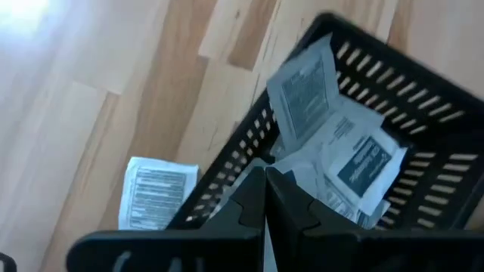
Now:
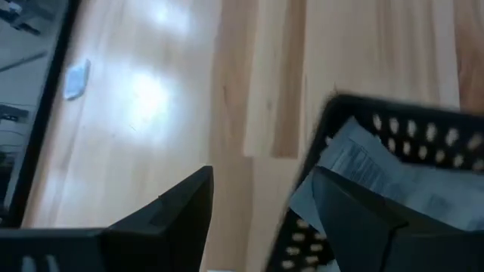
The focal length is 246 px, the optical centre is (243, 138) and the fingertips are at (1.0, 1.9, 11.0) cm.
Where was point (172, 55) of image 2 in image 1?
out of view
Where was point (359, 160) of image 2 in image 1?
[318, 73]
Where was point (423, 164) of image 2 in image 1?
[348, 97]
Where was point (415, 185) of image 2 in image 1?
[339, 107]
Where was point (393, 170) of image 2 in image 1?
[331, 91]
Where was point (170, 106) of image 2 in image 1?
out of view
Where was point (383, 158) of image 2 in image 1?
[329, 79]
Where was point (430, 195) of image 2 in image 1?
[343, 117]
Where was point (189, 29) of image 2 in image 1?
out of view
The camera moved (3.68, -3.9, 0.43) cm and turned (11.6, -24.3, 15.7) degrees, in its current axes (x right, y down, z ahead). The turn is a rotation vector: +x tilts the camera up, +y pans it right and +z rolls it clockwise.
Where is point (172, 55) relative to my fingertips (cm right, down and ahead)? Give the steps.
In image 1: out of view, so can't triangulate
Depth ≈ 26.8 cm
Right of the camera ≈ -7.9 cm
Down from the camera ≈ -9.2 cm
From the fingertips = (right, down, depth) - fingertips = (-7.9, -9.2, 26.8) - (1.0, 1.9, 11.0) = (-8.9, -11.1, 15.8) cm
Between the fingers? no
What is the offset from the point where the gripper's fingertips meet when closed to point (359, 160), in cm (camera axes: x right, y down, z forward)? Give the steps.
In image 1: (318, 73)
Lens distortion: small
Corrected for the turn = (318, 73) rotated by (-11.6, 24.3, -15.7) degrees = (430, 78)
Parallax in y = 78 - 160 = -82 px
Pixels from centre = 78 - 138 = -60 px
Depth = (focal length · move down - pixels from centre · move ahead) / parallax = (246 · (-3.9) - (-60) · 0.43) / (-82) = (-959.4 - (-25.8)) / (-82) = -933.6 / (-82) = 11.4 cm
Right of the camera = (x - centre x) · depth / focal length = (359 - 243) · 11.4 / 246 = 5.4 cm
Down from the camera = (y - centre y) · depth / focal length = (160 - 138) · 11.4 / 246 = 1.0 cm
From the fingertips = (right, down, depth) - fingertips = (5.4, 1.0, 11.4) - (1.0, 1.9, 11.0) = (4.4, -0.9, 0.4) cm
Between the fingers? maybe
